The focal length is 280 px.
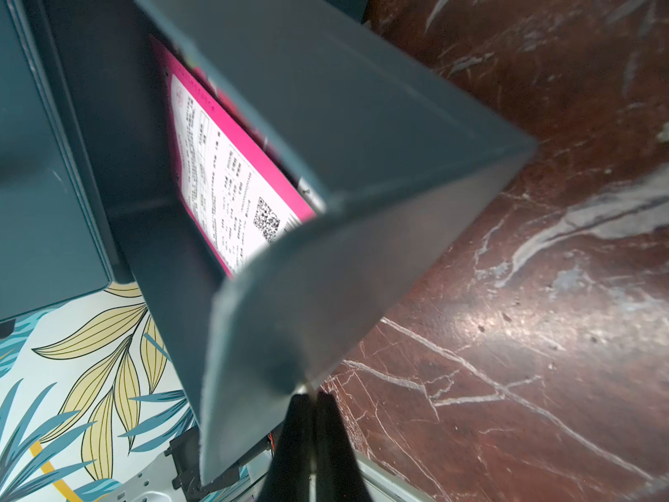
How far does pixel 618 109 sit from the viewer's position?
0.104m

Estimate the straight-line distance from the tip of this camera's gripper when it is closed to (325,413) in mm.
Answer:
14

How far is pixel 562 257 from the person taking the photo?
127 millimetres

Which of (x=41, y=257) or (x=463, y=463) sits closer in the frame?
(x=41, y=257)

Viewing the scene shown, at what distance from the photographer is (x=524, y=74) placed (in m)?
0.120

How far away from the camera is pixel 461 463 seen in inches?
7.72

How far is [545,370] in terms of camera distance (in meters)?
0.144

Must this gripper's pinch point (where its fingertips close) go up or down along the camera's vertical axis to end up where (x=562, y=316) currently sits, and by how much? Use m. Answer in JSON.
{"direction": "up", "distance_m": 0.023}

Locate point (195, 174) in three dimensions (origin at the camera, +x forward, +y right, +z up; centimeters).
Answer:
(17.4, -9.0, 4.6)

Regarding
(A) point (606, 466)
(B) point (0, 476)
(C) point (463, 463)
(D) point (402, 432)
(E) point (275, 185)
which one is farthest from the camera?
(B) point (0, 476)

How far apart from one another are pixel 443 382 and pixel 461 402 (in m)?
0.014

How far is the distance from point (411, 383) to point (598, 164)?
0.528 feet

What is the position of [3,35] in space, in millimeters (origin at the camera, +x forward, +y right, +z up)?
(82, -108, 66)

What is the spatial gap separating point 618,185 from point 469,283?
6.9 centimetres

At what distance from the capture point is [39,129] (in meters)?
0.103

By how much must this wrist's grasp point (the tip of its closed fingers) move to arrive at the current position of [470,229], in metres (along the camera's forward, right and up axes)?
(0.056, 0.077, 0.060)

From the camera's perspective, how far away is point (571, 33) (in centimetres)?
10.7

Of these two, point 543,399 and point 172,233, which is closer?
point 543,399

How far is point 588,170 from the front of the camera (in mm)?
114

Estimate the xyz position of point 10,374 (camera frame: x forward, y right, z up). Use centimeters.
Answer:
(51.2, -65.2, -23.3)

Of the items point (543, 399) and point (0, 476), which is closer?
point (543, 399)

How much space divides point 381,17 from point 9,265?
232 mm

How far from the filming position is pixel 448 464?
0.205m

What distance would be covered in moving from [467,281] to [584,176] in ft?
0.214

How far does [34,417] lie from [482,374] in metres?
0.823

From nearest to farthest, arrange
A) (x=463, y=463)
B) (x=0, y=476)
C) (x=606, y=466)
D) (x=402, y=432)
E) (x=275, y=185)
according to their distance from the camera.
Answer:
(x=275, y=185) → (x=606, y=466) → (x=463, y=463) → (x=402, y=432) → (x=0, y=476)

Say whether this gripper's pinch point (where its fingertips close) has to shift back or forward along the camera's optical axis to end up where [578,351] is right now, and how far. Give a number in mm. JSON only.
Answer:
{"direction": "forward", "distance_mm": 36}
